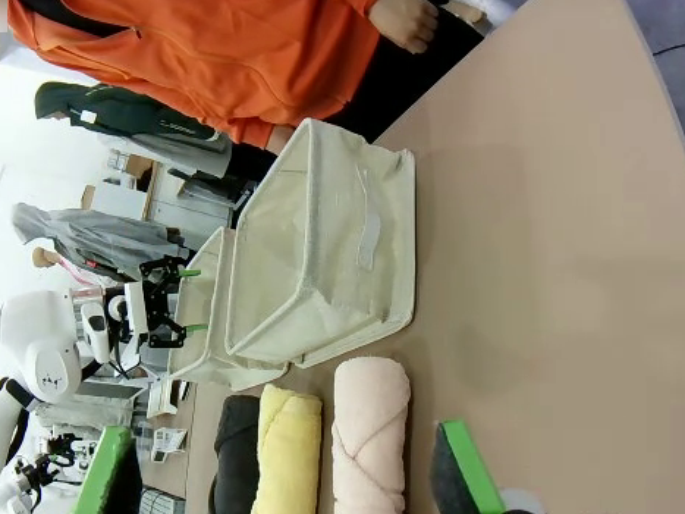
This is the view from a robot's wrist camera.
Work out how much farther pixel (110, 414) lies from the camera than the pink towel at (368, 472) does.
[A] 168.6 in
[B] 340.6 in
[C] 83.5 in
C
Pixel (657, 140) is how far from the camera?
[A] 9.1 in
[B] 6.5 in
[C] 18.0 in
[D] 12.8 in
D
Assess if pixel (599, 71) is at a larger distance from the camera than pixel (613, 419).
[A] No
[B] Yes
B
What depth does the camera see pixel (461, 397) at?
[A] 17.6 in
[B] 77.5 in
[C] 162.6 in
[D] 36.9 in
A
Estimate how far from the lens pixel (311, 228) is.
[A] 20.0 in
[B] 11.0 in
A
